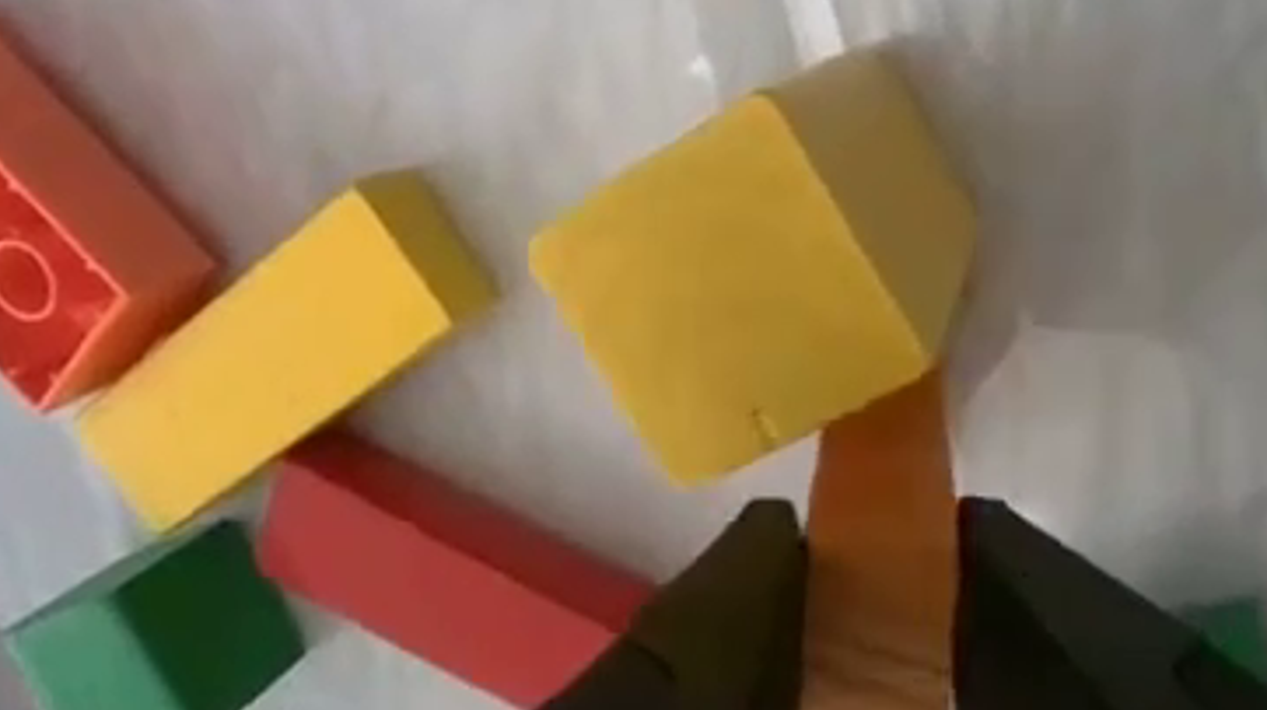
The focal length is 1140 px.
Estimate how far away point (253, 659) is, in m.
0.201
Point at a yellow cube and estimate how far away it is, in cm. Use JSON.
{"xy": [761, 271], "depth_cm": 9.9}
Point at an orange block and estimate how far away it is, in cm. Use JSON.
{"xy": [876, 578], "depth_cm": 9.6}
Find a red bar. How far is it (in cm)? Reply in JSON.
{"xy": [446, 568], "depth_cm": 18.1}
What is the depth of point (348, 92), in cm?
17.4
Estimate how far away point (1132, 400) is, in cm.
15.7
